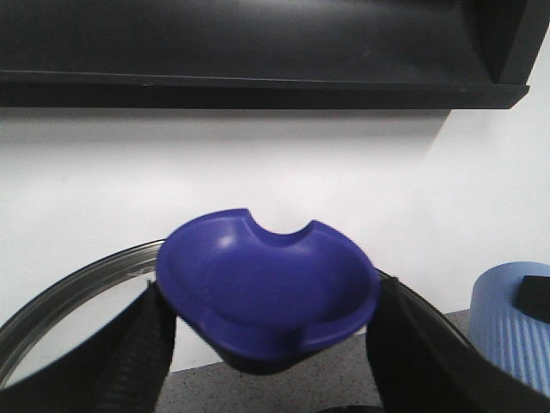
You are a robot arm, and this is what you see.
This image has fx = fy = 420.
Work out whether the spot at pixel <461, 203> or the spot at pixel <334, 246> is the more distant one.
a. the spot at pixel <334, 246>
b. the spot at pixel <461, 203>
Answer: b.
Work out whether the spot at pixel <302, 185> or the spot at pixel <524, 297> is the more distant one.
a. the spot at pixel <302, 185>
b. the spot at pixel <524, 297>
Answer: a.
Work out whether the spot at pixel <107, 167> or the spot at pixel <113, 269> is the more distant one.
a. the spot at pixel <107, 167>
b. the spot at pixel <113, 269>
Answer: a.
how far between the spot at pixel <461, 203> and the spot at pixel <334, 246>
a. 16 centimeters
b. 42 centimeters
c. 26 centimeters
d. 10 centimeters
Answer: b.
So how far away from us is the spot at pixel <282, 118> in this picture?
a. 9 centimeters
b. 23 centimeters
c. 37 centimeters
d. 14 centimeters
Answer: c.
Distance, the spot at pixel <107, 167> to the spot at pixel <113, 269>?
a. 19 centimeters
b. 38 centimeters
Answer: a.
how far apart the spot at pixel <282, 118> and the spot at pixel <524, 297>
a. 2 centimeters
b. 11 centimeters
c. 23 centimeters
d. 5 centimeters
Answer: c.
